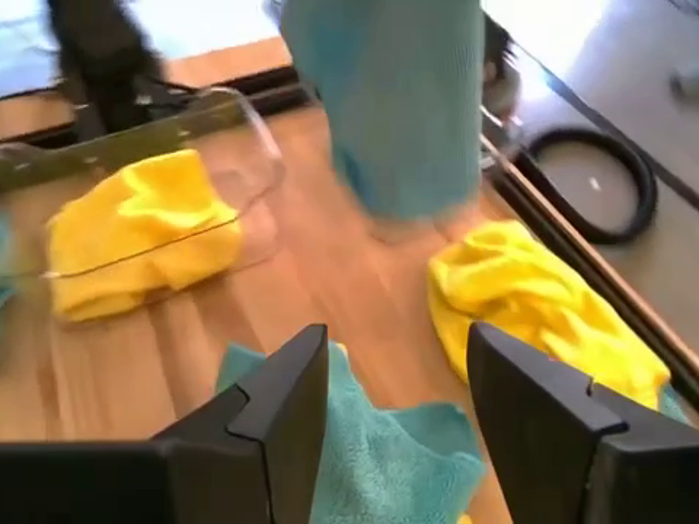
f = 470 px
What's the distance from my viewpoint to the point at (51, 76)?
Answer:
approximately 68.8 centimeters
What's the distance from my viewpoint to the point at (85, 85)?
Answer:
approximately 50.0 centimeters
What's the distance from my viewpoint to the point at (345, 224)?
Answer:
approximately 53.0 centimeters
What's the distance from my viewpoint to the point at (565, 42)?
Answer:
approximately 234.0 centimeters
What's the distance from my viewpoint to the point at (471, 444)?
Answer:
approximately 38.4 centimeters
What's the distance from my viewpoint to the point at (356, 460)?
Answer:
approximately 33.7 centimeters
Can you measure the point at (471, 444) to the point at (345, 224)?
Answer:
approximately 26.2 centimeters
